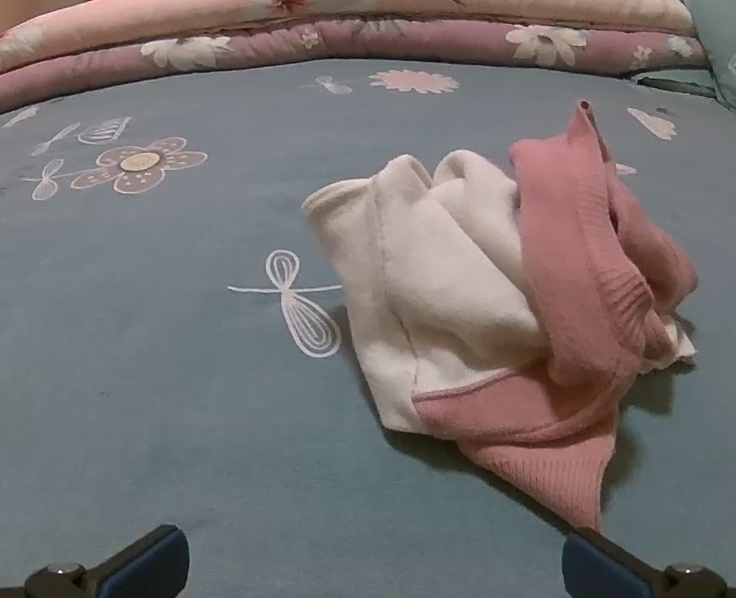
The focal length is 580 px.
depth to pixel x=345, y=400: 34.7 cm
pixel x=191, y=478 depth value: 30.1 cm
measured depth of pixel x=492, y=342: 30.3 cm
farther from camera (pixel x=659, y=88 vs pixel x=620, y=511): pixel x=659, y=88
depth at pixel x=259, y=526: 27.7 cm
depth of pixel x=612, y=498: 28.4 cm
